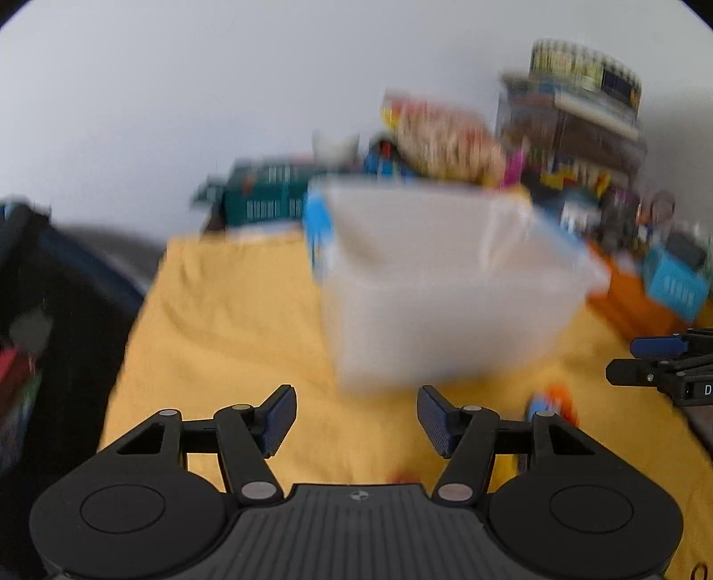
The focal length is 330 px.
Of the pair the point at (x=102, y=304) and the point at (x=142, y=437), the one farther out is the point at (x=102, y=304).
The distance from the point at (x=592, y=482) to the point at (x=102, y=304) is 89.1 cm.
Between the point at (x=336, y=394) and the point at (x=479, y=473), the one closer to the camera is the point at (x=479, y=473).
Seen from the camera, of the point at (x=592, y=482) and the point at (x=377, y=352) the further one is the point at (x=377, y=352).
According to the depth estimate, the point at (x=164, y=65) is 47.2 cm from the camera.
